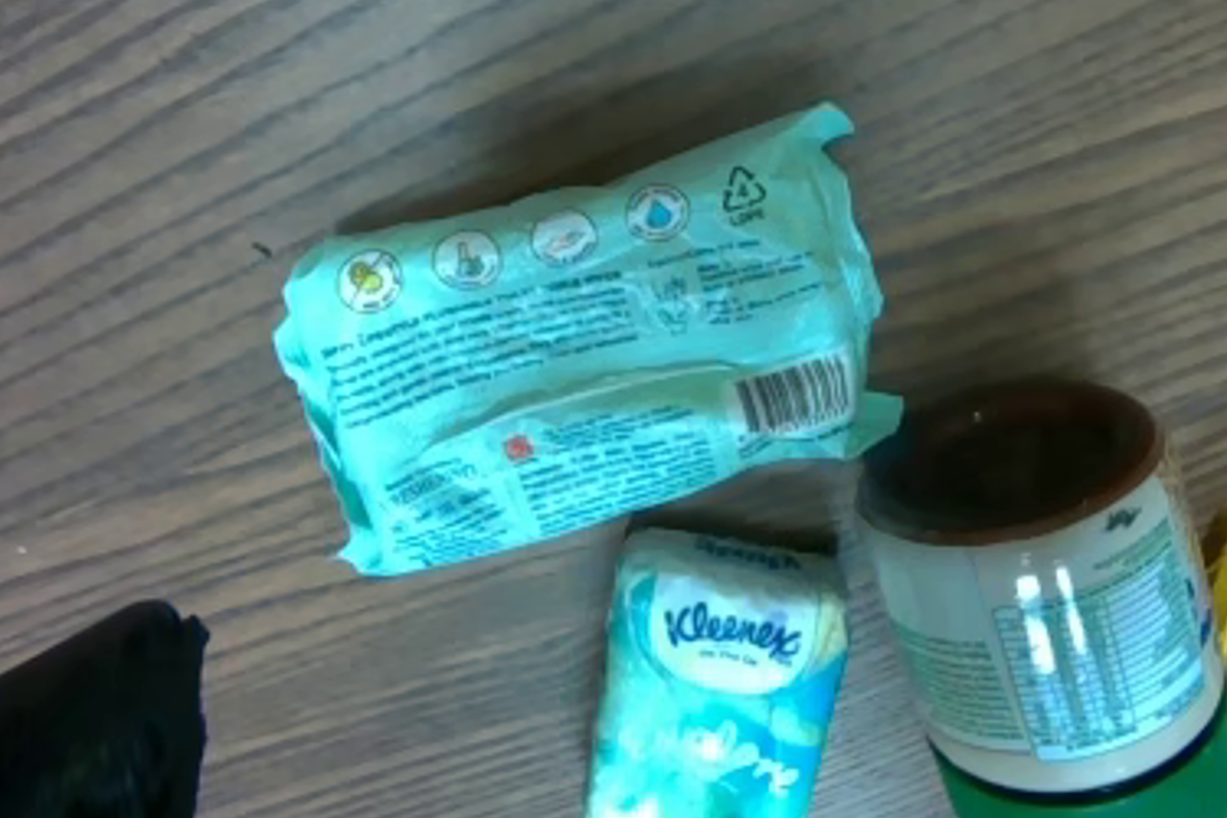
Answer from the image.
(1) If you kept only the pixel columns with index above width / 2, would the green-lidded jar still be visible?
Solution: yes
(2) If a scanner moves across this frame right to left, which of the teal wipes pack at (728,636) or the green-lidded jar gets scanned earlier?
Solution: the green-lidded jar
